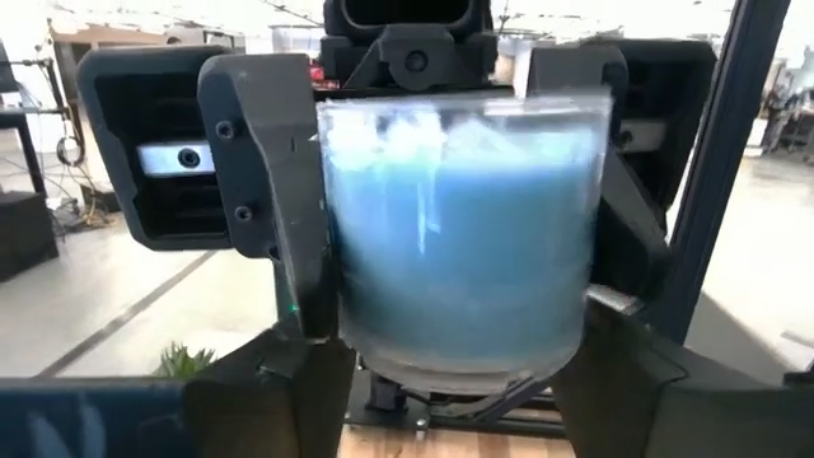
How far from the tips of my gripper is the blue candle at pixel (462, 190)?
Roughly 2.1 in
